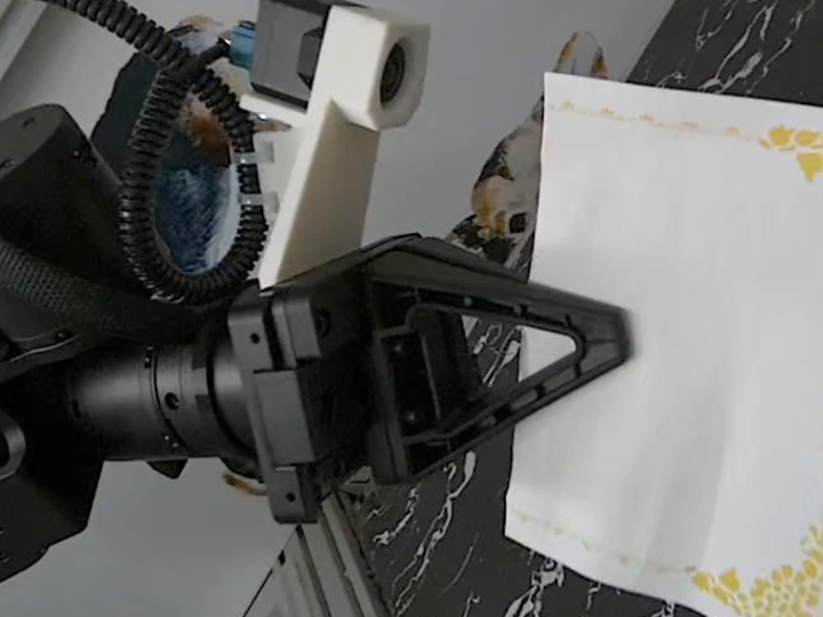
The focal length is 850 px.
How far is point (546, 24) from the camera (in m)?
0.768
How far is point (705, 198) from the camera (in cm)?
22.6
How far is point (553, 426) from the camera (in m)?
0.255
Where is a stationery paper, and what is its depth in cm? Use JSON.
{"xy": [721, 209], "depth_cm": 22.4}
